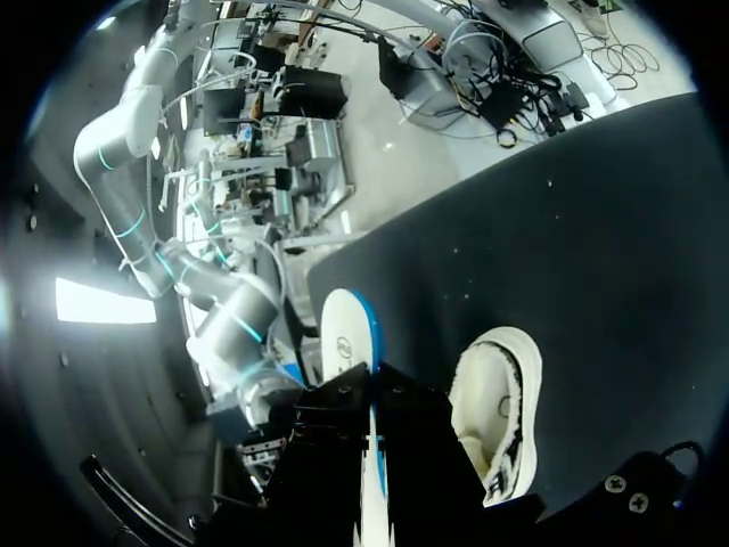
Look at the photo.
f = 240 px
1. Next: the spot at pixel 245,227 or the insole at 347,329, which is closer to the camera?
insole at 347,329
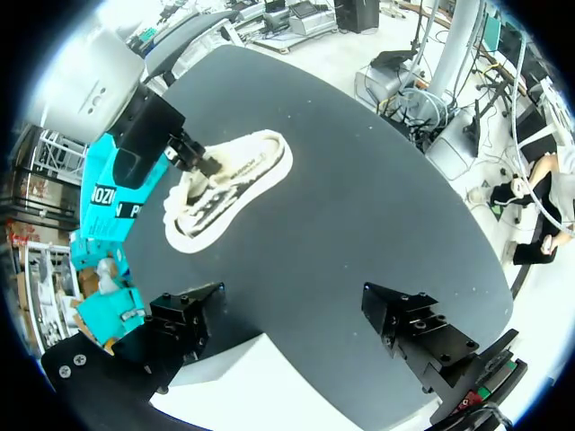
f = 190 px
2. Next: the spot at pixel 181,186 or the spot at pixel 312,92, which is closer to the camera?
spot at pixel 181,186
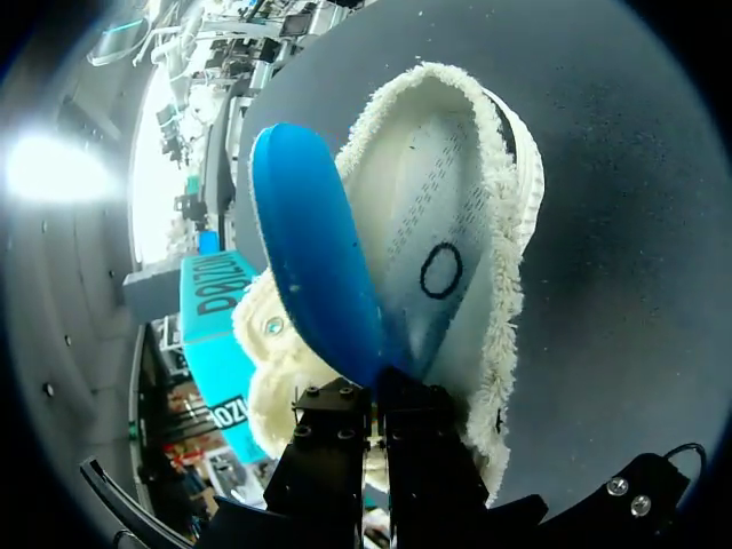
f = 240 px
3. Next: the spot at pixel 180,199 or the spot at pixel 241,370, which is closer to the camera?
spot at pixel 241,370
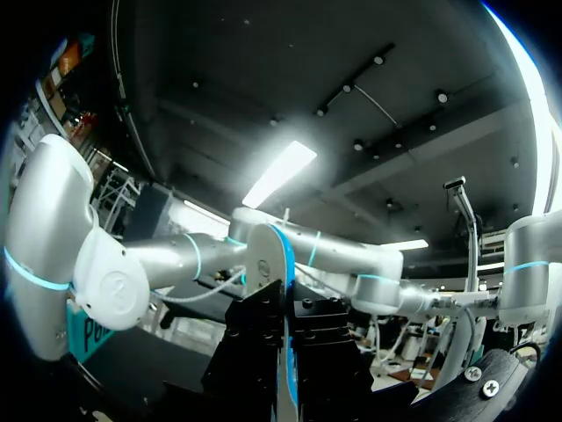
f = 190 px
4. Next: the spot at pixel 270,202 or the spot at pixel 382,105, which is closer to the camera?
spot at pixel 382,105
